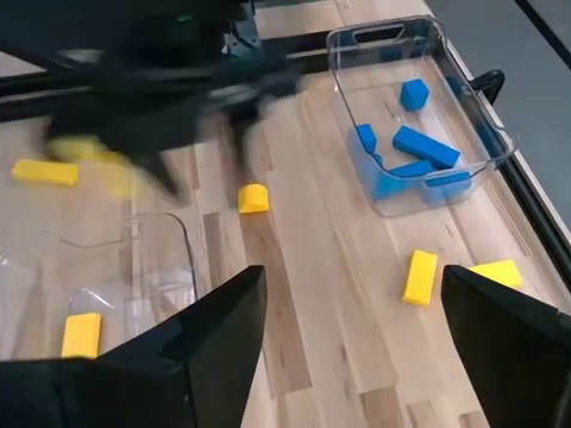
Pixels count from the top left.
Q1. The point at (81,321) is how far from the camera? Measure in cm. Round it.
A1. 43 cm

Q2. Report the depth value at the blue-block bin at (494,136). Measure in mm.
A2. 518 mm

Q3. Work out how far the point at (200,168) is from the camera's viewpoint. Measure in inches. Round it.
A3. 21 in

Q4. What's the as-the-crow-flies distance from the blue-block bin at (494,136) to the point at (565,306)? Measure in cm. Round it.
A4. 24 cm

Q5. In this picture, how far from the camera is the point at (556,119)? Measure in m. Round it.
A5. 1.65 m

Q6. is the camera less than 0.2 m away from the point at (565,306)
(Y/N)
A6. N

